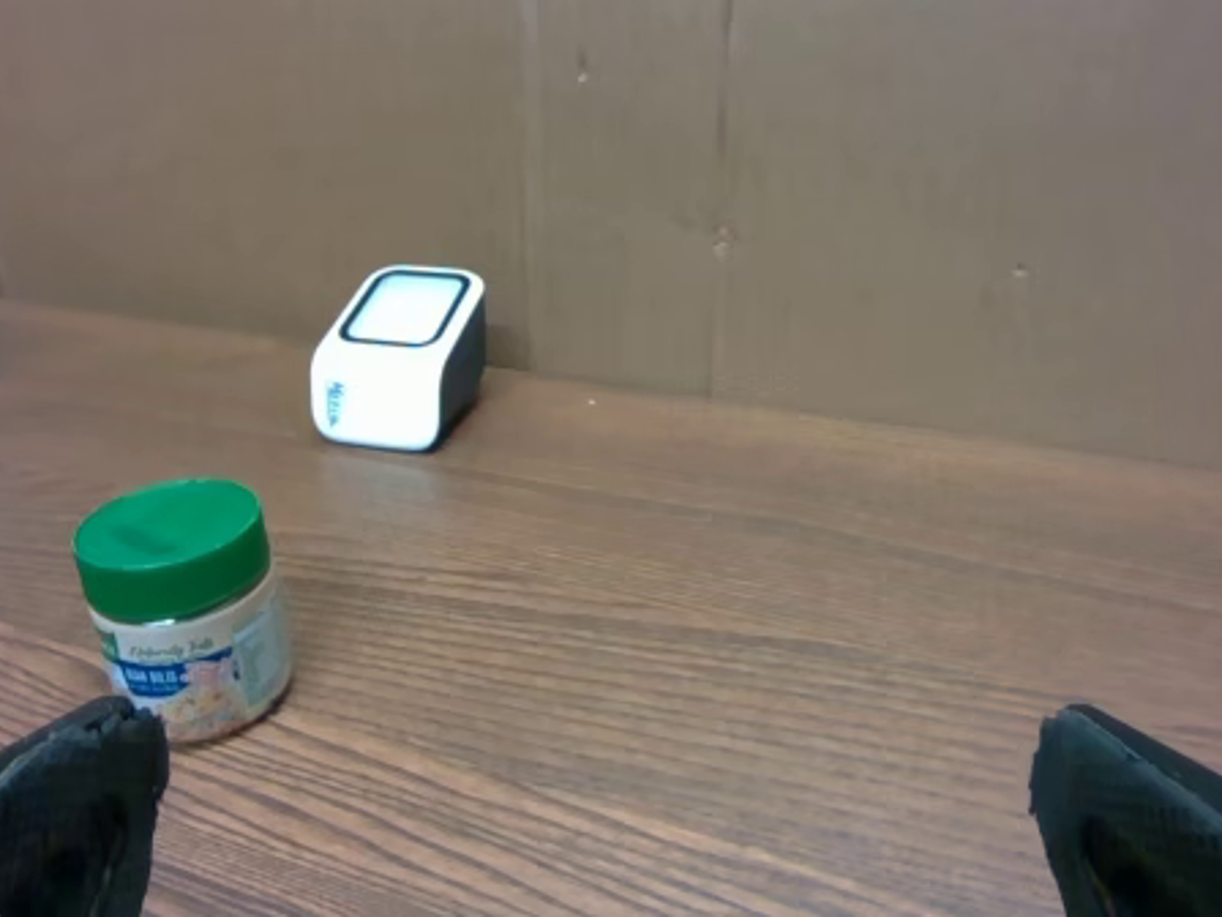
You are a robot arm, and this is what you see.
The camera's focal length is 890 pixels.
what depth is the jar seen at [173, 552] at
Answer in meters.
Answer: 0.313 m
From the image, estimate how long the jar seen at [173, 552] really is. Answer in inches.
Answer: 3.9 in
